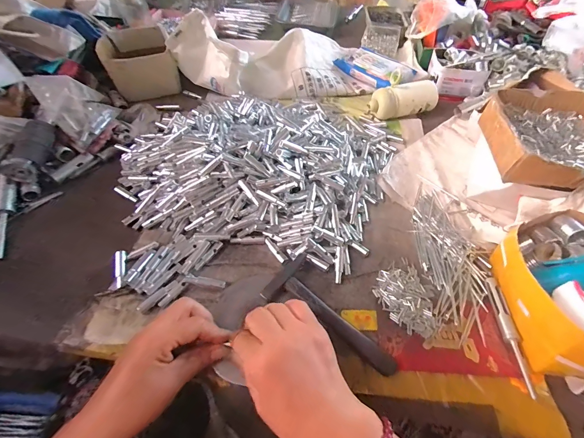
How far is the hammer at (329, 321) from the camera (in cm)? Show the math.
Edge pixels: (288, 260), (388, 376)
Real span across the line of sight ≈ 18.8 cm
Span in pixels = √((388 - 288)² + (376 - 260)²) = 153 px
Focal length ≈ 300 px
Distance = focal length · real span / span in pixels = 300 · 18.8 / 153 = 36.9 cm
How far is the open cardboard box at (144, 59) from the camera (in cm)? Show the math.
Edge pixels: (122, 28), (154, 99)
Real span across the line of sight ≈ 18.7 cm
Span in pixels = √((154 - 122)² + (99 - 28)²) = 78 px
Distance = focal length · real span / span in pixels = 300 · 18.7 / 78 = 71.9 cm
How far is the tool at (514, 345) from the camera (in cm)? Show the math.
Edge pixels: (487, 278), (535, 399)
Real span across the line of sight ≈ 15.9 cm
Span in pixels = √((535 - 487)² + (399 - 278)²) = 130 px
Distance = focal length · real span / span in pixels = 300 · 15.9 / 130 = 36.7 cm
